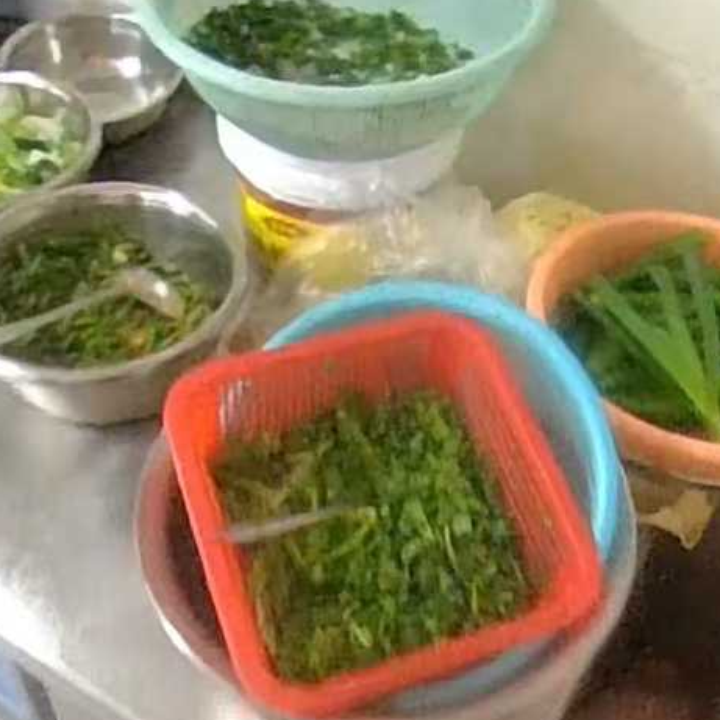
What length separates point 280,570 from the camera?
630 millimetres

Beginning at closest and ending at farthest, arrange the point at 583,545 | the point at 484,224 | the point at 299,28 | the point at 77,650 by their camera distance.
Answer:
the point at 583,545
the point at 77,650
the point at 484,224
the point at 299,28

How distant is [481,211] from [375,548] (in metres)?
0.360

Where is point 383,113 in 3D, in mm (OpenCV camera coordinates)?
(18, -183, 773)

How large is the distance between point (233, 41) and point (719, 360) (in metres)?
0.483

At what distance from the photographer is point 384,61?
0.916 m

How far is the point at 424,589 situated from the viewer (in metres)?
0.620

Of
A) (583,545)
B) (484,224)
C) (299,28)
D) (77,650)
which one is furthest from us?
(299,28)

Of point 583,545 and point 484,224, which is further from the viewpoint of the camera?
point 484,224

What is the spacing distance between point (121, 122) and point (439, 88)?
55.6 centimetres

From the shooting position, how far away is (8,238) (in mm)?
876

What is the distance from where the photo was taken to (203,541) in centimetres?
57.6

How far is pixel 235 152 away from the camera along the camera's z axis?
2.925 ft

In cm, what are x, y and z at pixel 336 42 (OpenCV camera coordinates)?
(-2.1, -28.9, 95.0)

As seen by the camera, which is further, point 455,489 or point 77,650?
point 77,650

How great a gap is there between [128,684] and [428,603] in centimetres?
25.3

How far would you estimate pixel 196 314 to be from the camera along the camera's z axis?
3.083 ft

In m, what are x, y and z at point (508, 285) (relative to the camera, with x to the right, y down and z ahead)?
(0.114, -0.058, 0.794)

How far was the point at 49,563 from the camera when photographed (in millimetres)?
764

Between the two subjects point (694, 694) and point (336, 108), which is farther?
point (694, 694)

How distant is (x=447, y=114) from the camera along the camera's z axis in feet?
2.626

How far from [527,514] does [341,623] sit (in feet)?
0.438

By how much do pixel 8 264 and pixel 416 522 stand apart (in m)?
0.460
